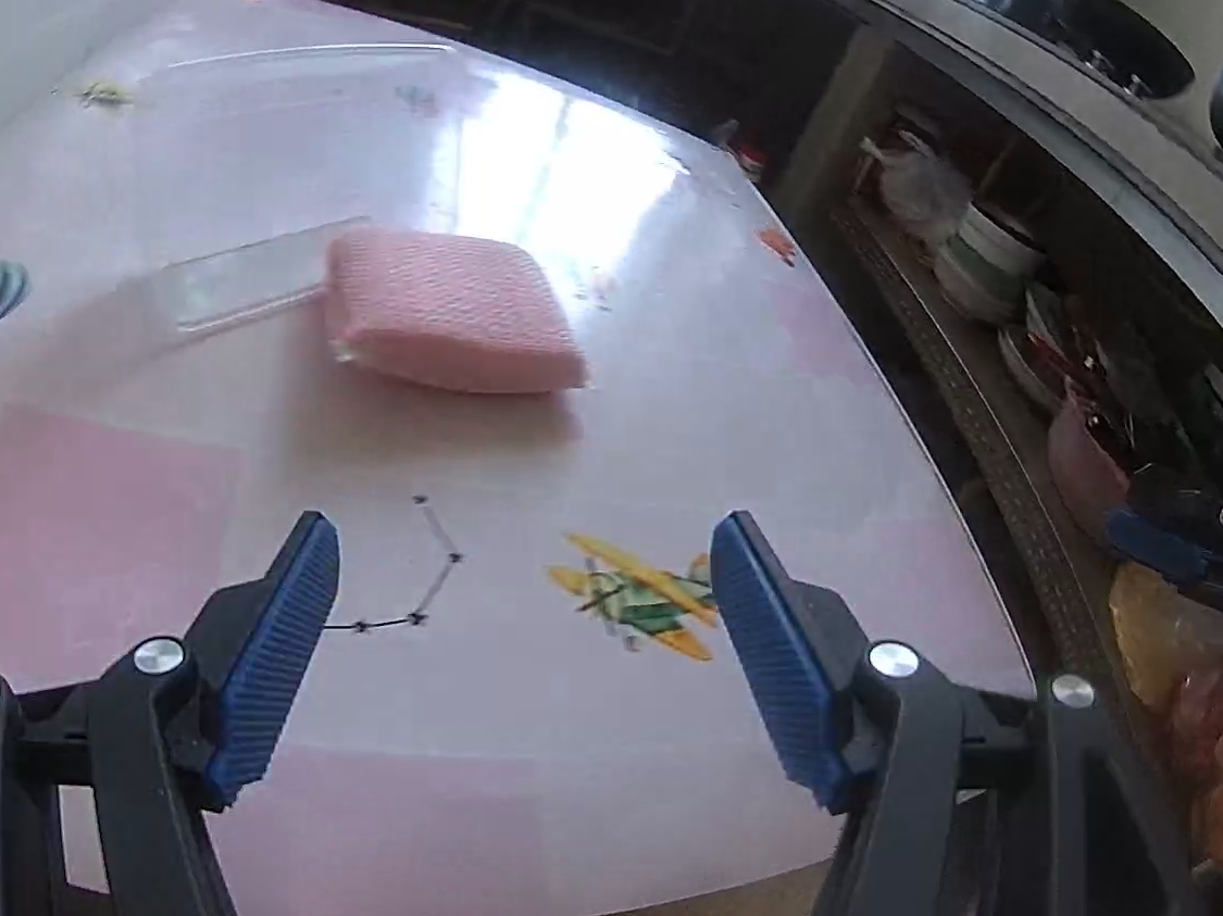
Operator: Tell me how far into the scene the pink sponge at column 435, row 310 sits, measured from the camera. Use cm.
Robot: I'd say 25.3 centimetres.
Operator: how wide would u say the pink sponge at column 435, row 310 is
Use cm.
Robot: Somewhere near 9.9 centimetres.
